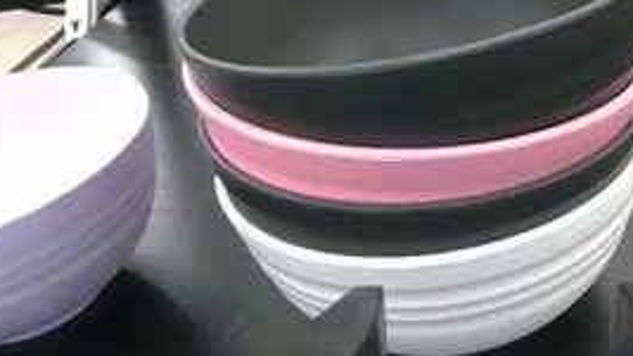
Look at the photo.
Check which of the point at column 36, row 255 and the point at column 536, row 122 is farther from the camera. -> the point at column 36, row 255
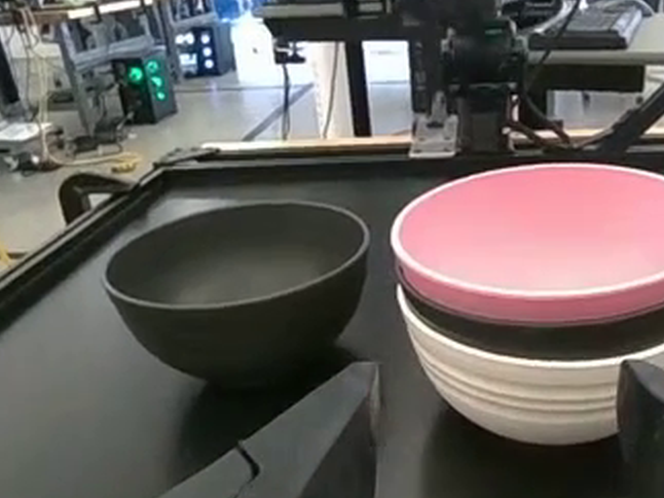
Check which of the point at column 210, row 36 and the point at column 161, row 315 is farther from the camera. -> the point at column 210, row 36
